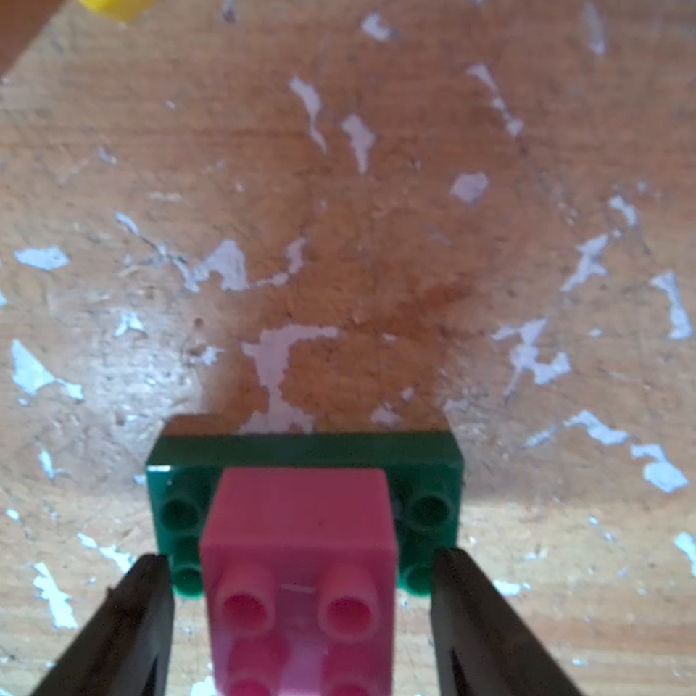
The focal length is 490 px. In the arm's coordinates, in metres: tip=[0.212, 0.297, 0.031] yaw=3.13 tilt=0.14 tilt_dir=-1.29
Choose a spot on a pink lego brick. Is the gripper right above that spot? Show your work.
Pink lego brick: at (301, 630)
Spot straight below the gripper: (303, 578)
Gap right in the picture ~ 0.000 m
Gap up in the picture ~ 0.005 m, after correcting for the viewing angle (in raw pixels, the point is below the landing spot)
Picture right, in the arm's axes = (cos(yaw), sin(yaw)) = (cos(3.13), sin(3.13)) = (-1.000, 0.012)
Picture up, in the arm's axes = (-sin(yaw), cos(yaw)) = (-0.012, -1.000)
Move = gap right * picture right + gap up * picture up = 0.000 * (-1.000, 0.012) + 0.005 * (-0.012, -1.000) = (0.000, -0.005) m
New position = tip + move = (0.212, 0.297) + (0.000, -0.005) = (0.212, 0.292) m
Distance to move = sqrt(0.000**2 + (-0.005)**2) = 0.005 m
Lined up (within 0.02 m)? 0.005 < 0.02, so yes
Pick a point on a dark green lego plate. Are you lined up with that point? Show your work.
Dark green lego plate: at (301, 452)
Spot straight below the gripper: (303, 578)
Gap right in the picture ~ -0.001 m
Gap up in the picture ~ 0.019 m
Picture right, in the arm's axes = (cos(yaw), sin(yaw)) = (cos(3.13), sin(3.13)) = (-1.000, 0.012)
Picture up, in the arm's axes = (-sin(yaw), cos(yaw)) = (-0.012, -1.000)
Move = gap right * picture right + gap up * picture up = -0.001 * (-1.000, 0.012) + 0.019 * (-0.012, -1.000) = (0.001, -0.019) m
New position = tip + move = (0.212, 0.297) + (0.001, -0.019) = (0.213, 0.278) m
Distance to move = sqrt(0.001**2 + (-0.019)**2) = 0.019 m
Lined up (within 0.02 m)? 0.019 < 0.02, so yes
